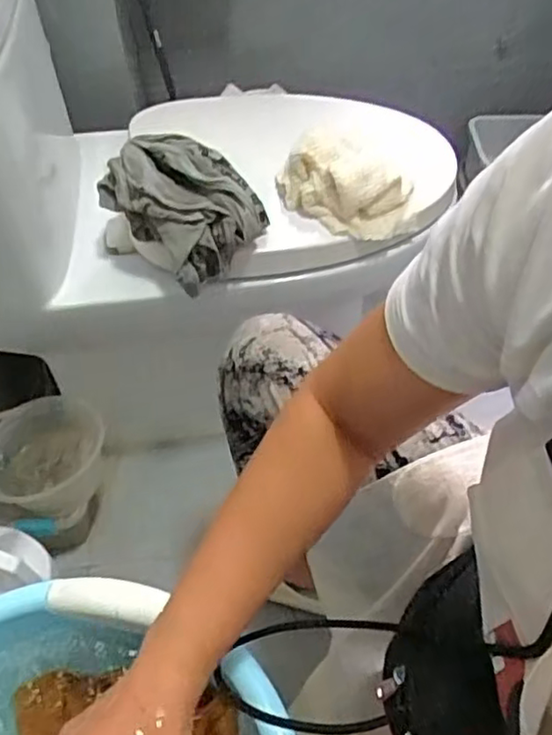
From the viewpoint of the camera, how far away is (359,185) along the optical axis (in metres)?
0.791

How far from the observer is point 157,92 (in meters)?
1.490

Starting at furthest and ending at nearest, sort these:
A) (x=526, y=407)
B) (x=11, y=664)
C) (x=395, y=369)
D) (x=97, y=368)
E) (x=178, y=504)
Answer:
(x=178, y=504) → (x=97, y=368) → (x=11, y=664) → (x=395, y=369) → (x=526, y=407)

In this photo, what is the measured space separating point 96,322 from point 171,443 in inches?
13.38

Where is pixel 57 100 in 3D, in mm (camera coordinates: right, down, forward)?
(-370, -451, 1123)

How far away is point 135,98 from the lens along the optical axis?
1.437m

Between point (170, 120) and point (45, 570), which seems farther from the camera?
point (170, 120)

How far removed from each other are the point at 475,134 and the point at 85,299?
3.004 ft

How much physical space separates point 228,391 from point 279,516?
0.238 m

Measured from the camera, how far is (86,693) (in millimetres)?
523

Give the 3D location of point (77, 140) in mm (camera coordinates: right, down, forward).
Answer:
(-316, -363, 1058)

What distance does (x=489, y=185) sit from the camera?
0.946 feet

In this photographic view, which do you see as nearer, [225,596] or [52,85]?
[225,596]

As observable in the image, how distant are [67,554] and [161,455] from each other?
0.693 feet

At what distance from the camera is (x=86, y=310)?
0.821 metres

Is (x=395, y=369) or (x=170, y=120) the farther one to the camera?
(x=170, y=120)

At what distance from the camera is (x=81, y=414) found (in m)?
1.022

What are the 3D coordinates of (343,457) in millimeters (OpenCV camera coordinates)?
(45, 60, 439)

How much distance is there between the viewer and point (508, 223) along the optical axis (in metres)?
0.275

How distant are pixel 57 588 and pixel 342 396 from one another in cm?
28.2

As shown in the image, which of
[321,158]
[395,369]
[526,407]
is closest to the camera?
[526,407]

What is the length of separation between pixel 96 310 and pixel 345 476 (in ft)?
1.613

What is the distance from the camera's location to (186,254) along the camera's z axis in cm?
75.3
